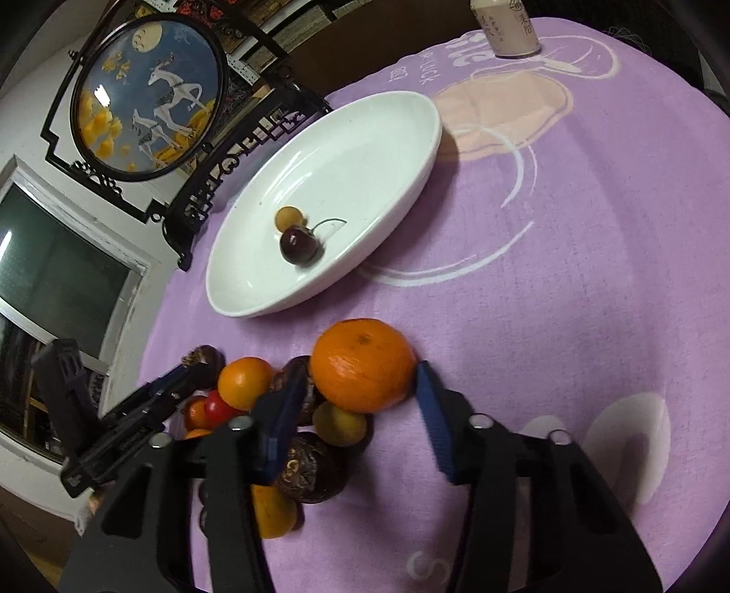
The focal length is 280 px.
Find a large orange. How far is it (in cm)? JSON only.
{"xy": [361, 361], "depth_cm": 10.7}
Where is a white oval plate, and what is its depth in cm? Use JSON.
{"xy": [361, 165], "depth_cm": 23.4}
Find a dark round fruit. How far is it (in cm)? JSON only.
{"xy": [315, 470], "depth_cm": 11.3}
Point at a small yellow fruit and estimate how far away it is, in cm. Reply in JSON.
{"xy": [338, 427], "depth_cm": 11.6}
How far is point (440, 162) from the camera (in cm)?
18.3
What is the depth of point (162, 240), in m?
1.14
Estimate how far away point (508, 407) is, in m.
0.10
